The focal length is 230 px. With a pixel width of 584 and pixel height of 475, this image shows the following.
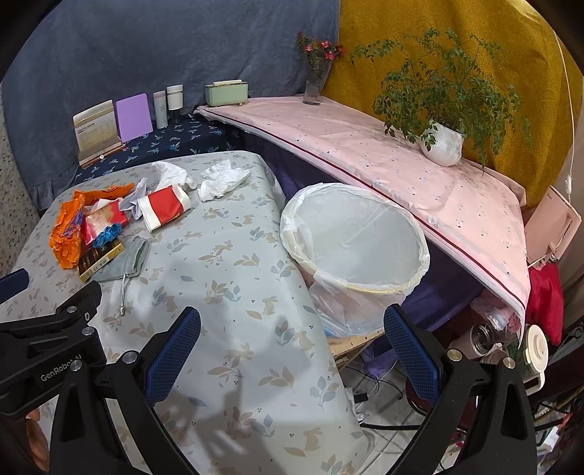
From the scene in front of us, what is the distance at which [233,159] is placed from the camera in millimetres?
519

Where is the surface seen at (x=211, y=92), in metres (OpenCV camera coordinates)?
(-0.361, -0.673, 0.780)

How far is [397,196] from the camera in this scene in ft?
1.313

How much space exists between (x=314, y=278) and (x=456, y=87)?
0.701 m

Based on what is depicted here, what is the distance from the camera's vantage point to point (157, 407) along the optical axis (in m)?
0.149

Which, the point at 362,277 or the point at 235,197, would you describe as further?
the point at 362,277

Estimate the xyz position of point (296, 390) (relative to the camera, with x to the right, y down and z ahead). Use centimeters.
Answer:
(0.2, 13.9, 18.5)

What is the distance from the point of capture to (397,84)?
567mm

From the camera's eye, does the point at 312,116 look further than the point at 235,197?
Yes

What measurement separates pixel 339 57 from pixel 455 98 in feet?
2.564

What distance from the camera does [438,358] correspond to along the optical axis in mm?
62

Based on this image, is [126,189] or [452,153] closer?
[126,189]

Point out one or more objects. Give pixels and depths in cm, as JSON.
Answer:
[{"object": "thin translucent plastic bin liner", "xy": [353, 233], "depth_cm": 48.8}]

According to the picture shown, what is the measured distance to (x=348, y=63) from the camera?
2.864ft

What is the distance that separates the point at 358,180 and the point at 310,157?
0.138m

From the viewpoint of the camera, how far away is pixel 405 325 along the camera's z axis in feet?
0.276

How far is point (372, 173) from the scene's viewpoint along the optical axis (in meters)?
0.446

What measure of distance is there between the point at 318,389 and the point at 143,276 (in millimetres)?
258
